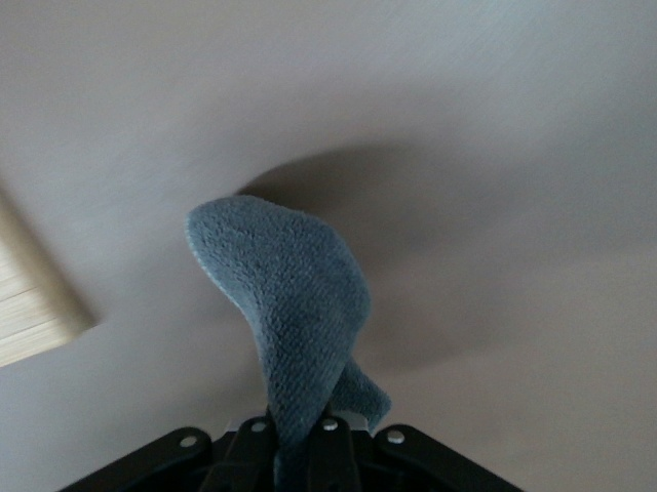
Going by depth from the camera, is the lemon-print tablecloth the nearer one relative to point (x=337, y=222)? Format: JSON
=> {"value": null}
How much is the distance from point (x=585, y=46) to the grey cloth at pixel (x=293, y=308), in centimeters? Round it. Format: JSON
=> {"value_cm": 16}
